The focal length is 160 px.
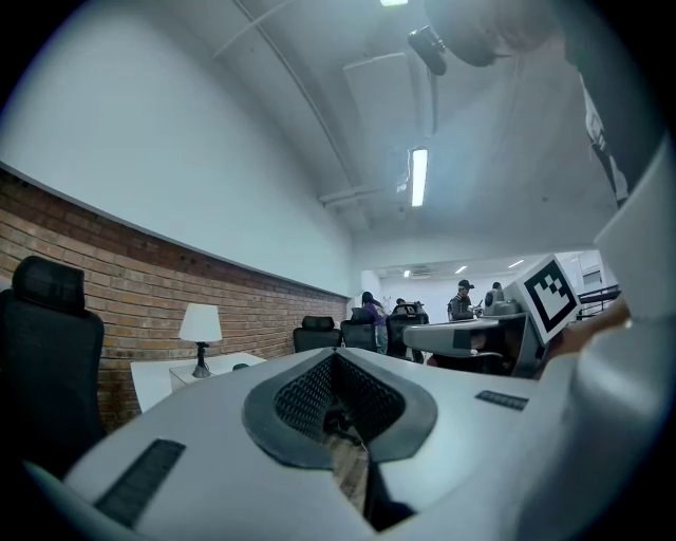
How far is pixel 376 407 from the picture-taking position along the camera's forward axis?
0.064 metres

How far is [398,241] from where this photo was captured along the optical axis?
343.0 centimetres

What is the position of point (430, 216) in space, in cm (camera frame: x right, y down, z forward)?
(207.7, -121.8, 310.2)

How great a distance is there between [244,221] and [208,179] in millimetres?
392

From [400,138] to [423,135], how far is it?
0.283 m

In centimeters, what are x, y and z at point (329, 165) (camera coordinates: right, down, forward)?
(-9.8, -154.2, 206.5)

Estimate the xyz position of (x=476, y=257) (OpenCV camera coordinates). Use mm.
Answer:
(2983, -300, 2723)

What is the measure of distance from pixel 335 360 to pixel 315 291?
2229 millimetres

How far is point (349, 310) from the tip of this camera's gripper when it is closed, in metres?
3.506

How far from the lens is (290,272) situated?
1584 millimetres

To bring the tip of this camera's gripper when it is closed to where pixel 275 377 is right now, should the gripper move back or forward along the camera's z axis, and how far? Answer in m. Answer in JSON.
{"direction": "back", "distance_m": 0.044}

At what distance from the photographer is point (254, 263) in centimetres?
115.3

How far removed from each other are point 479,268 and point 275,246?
5.129 meters

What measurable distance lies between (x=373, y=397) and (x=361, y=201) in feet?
10.301

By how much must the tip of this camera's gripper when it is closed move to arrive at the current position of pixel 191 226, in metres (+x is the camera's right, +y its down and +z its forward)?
(-0.829, -0.309, 0.600)

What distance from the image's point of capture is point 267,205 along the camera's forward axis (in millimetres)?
1315

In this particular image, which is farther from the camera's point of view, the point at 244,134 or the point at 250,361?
the point at 244,134

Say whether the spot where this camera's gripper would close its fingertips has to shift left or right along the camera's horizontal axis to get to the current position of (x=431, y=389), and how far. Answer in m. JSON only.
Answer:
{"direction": "right", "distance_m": 0.034}

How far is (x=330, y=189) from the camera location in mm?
2486

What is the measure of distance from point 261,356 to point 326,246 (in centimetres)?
174.1

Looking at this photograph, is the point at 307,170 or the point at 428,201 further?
the point at 428,201

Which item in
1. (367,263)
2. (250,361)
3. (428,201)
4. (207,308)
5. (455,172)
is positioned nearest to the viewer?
(207,308)

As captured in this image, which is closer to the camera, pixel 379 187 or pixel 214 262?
pixel 214 262

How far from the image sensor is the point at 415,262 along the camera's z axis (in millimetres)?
3209

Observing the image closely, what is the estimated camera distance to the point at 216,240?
2.823 ft

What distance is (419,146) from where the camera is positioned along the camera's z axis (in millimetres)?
1586

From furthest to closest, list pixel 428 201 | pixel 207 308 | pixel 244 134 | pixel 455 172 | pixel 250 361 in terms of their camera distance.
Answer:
pixel 428 201 > pixel 455 172 > pixel 244 134 > pixel 250 361 > pixel 207 308
